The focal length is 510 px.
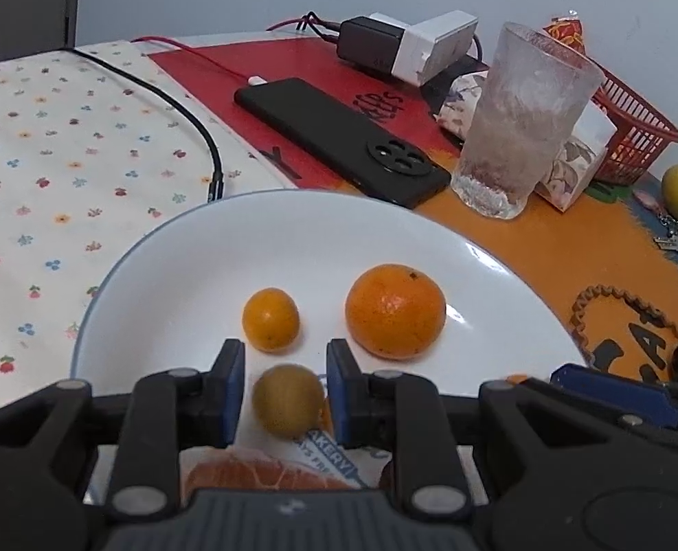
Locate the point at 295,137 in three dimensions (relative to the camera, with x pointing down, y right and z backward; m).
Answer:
(-0.096, -0.030, -0.348)

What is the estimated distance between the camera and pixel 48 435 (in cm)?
7.2

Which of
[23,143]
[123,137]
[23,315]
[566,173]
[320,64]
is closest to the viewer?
[23,315]

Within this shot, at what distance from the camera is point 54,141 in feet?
0.90

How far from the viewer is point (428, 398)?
0.10m

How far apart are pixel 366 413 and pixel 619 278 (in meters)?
0.33

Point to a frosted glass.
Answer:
(523,129)

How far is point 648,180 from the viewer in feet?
1.78

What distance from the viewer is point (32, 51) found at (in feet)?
4.85

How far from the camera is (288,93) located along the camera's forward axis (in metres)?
0.39

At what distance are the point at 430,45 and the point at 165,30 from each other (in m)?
1.02

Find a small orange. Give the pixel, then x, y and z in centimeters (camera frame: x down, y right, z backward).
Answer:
[270,319], at (1.8, -2.7, -20.0)

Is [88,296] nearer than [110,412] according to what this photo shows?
No

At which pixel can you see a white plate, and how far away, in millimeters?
[186, 253], 201 millimeters

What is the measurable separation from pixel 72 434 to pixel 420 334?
155 mm

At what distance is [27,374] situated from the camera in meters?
0.17

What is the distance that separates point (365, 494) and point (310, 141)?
0.30 metres

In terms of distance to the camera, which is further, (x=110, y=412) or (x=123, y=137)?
(x=123, y=137)

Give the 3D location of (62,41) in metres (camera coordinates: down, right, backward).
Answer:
(-0.854, -1.014, -1.541)

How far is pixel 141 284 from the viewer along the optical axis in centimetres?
18.1

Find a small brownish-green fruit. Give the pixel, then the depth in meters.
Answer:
(288, 398), 0.176 meters
